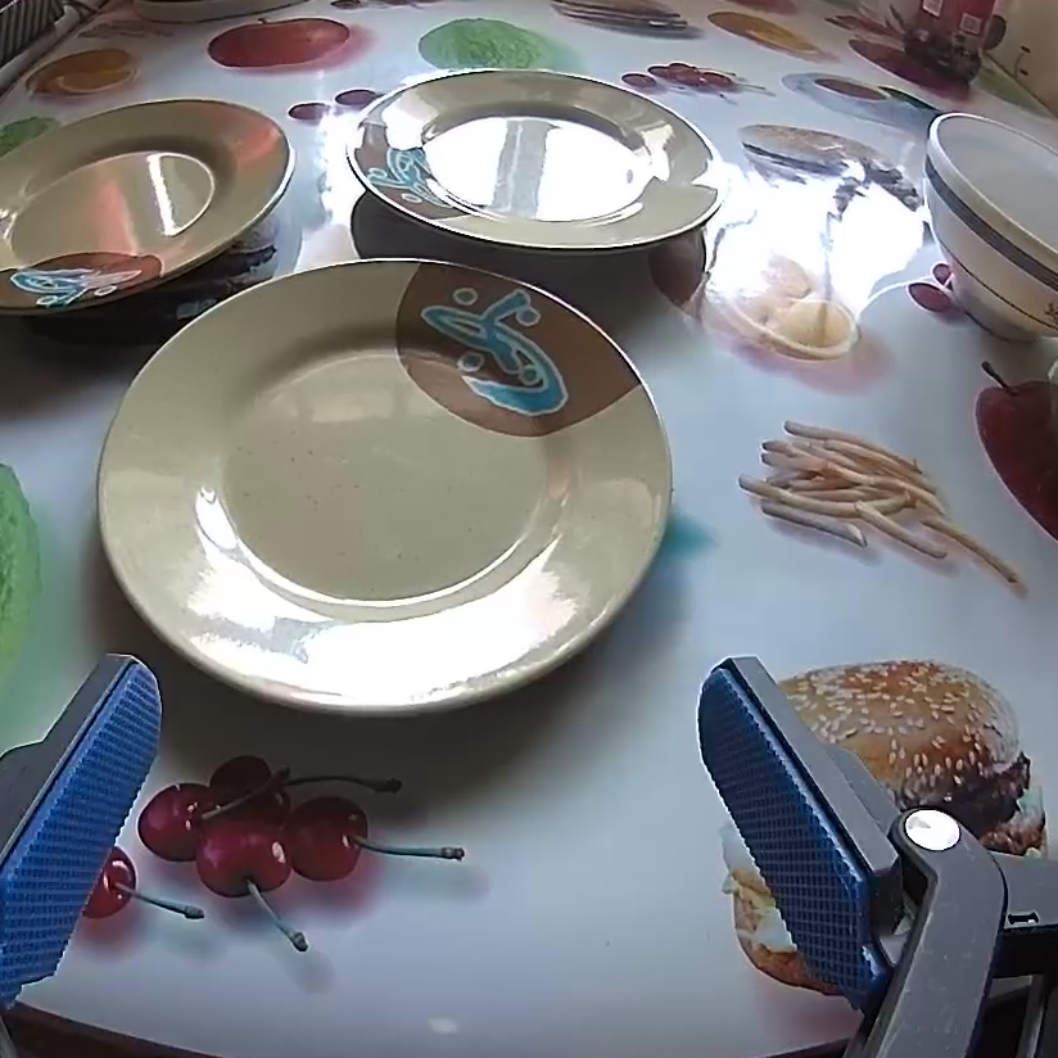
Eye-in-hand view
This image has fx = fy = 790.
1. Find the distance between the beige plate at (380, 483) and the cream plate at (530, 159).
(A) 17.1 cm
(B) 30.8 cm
A
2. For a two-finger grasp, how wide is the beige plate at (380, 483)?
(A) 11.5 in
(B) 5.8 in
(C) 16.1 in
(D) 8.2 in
B
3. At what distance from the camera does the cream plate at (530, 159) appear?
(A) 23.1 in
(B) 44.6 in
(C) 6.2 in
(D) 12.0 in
D
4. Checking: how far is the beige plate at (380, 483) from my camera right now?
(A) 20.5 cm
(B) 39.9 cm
A
